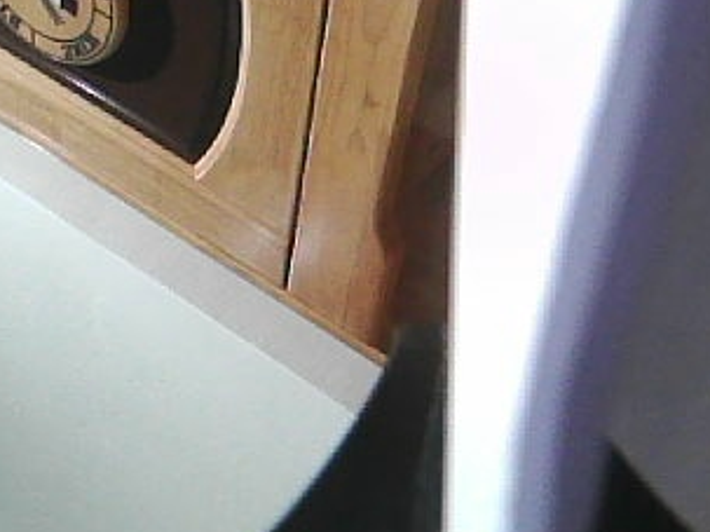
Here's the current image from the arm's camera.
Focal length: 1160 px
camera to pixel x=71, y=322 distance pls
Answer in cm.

about 121.4 centimeters

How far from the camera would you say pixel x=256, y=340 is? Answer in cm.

about 111.0 centimeters

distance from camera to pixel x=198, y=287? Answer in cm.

about 112.3 centimeters

